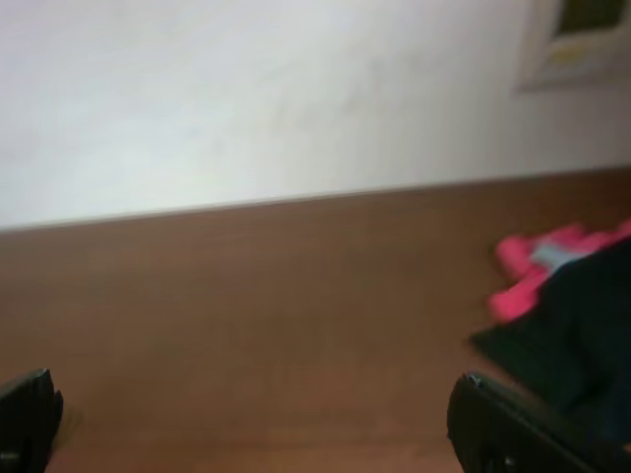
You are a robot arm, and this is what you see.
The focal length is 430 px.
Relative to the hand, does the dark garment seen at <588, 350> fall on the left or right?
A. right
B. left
A.
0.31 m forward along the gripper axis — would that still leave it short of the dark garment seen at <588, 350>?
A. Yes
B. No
B.
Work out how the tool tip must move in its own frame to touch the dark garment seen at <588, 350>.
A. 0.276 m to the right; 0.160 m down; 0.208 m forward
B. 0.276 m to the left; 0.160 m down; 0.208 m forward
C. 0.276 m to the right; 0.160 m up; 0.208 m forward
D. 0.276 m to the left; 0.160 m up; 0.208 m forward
A.
